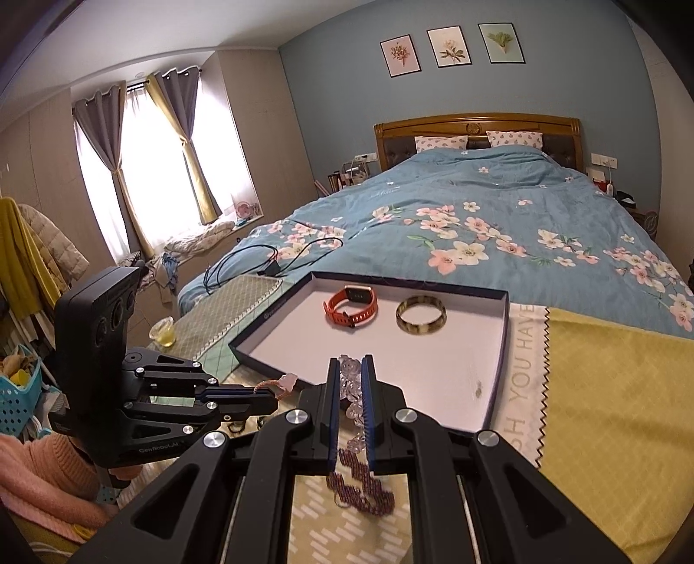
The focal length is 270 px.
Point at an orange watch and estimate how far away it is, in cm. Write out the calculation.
Location: (360, 294)
Edges: (332, 321), (373, 290)
Size in the image = √((373 - 332)² + (321 - 290)²) = 51 px
Physical size ≈ 6.8 cm
Distance from the camera = focal length · physical size / size in the image = 270 · 6.8 / 51 = 36.0 cm
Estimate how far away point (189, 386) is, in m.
0.173
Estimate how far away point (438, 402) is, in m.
0.220
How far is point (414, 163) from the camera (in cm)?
169.3
